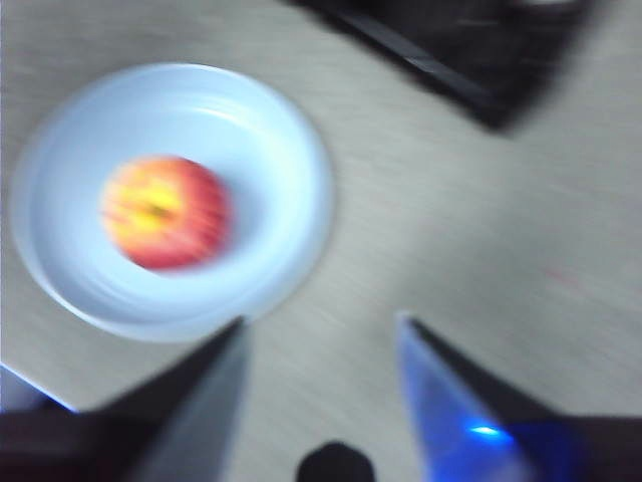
Question: What depth would a depth sensor at the camera report for the plate located at <271, 152> in inches? Digits only.
Answer: 13.6

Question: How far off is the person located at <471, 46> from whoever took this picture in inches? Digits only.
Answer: not in frame

Question: depth of the point at <573, 356>
[inches] Digits only.
Answer: 13.1

Question: Camera-to-point at <97, 73> range in inches? Digits only.
Answer: 13.9

